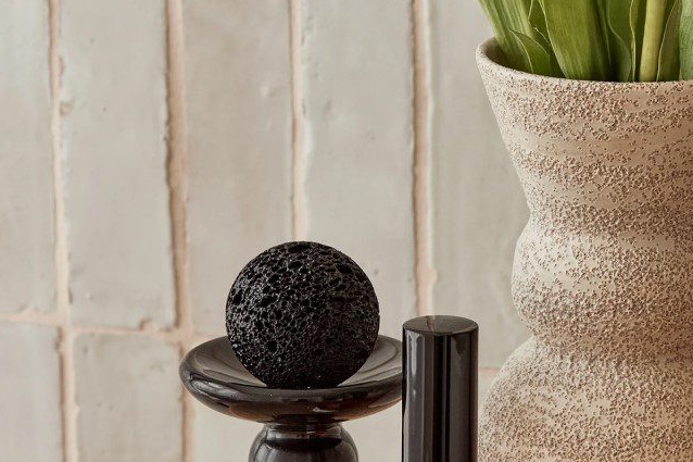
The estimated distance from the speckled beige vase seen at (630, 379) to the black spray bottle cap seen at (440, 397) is 3.1 in.
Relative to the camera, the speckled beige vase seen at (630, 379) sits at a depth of 37.0 in.
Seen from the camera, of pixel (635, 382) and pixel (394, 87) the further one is pixel (394, 87).
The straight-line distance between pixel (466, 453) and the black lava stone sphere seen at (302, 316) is 3.0 in.
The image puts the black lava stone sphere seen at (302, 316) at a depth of 36.3 in.
